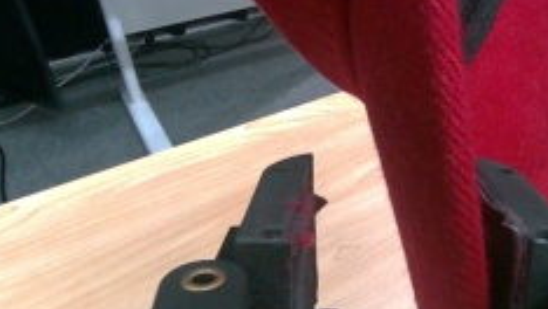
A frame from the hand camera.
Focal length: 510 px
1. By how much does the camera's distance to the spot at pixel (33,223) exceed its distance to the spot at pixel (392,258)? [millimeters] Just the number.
67
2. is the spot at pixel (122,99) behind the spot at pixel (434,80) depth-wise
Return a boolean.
True
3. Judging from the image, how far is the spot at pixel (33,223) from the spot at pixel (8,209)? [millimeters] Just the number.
32
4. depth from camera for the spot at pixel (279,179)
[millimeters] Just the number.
102
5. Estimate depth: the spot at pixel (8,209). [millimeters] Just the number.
419
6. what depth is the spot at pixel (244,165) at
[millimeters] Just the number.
439
